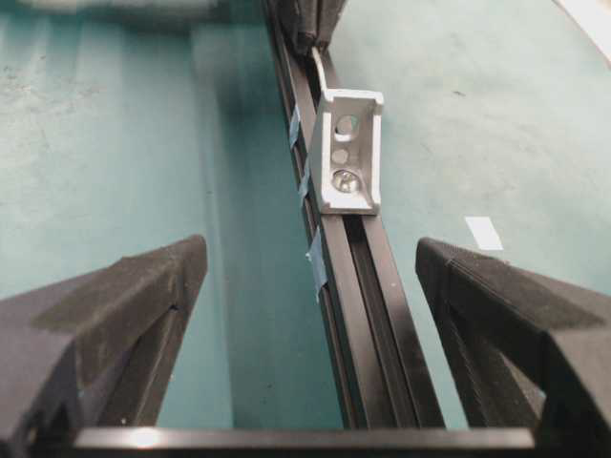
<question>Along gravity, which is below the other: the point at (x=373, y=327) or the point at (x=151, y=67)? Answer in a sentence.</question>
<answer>It's the point at (x=151, y=67).</answer>
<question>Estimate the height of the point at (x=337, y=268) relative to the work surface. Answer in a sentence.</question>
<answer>It's 1.5 inches up.</answer>
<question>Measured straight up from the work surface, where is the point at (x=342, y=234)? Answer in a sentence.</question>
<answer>Its height is 1.4 inches.</answer>
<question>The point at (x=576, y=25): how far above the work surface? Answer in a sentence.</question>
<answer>Its height is 0.0 inches.</answer>
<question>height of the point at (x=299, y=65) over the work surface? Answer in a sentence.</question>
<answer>Its height is 1.4 inches.</answer>
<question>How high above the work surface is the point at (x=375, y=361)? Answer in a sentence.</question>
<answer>It's 1.4 inches up.</answer>
